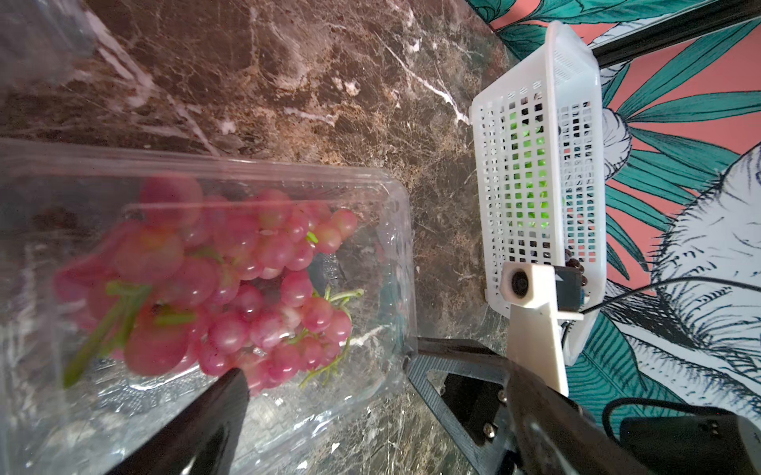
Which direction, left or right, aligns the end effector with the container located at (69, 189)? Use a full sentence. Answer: From the hand's current position, the container located at (69, 189) is to the left.
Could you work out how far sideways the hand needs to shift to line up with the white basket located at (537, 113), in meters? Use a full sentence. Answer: Seen from the wrist camera, the white basket located at (537, 113) is offset from the fingertips by 0.168 meters to the right.
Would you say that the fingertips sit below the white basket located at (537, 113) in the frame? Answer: Yes.
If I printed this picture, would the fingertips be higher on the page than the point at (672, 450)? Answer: Yes.
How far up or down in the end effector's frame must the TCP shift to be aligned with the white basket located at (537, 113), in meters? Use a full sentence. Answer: The TCP, moving up or down in the tool frame to center on the white basket located at (537, 113), needs to go 0.065 meters up.
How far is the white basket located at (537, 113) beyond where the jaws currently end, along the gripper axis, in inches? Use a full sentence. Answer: The forward distance from the fingertips along the gripper's axis to the white basket located at (537, 113) is 9.1 inches.
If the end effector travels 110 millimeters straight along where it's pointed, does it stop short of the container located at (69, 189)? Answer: no
